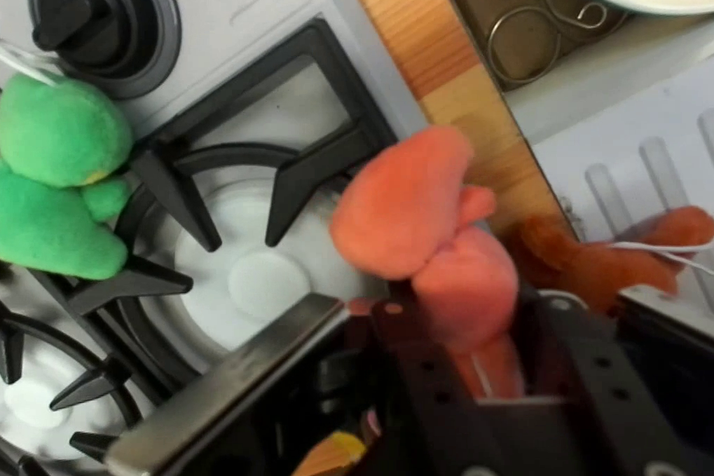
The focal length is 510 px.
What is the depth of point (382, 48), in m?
0.161
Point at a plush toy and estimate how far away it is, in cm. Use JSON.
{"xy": [44, 199], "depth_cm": 15.3}
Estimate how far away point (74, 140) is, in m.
0.147
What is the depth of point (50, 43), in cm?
14.9
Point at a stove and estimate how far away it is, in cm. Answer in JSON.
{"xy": [240, 64], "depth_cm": 16.4}
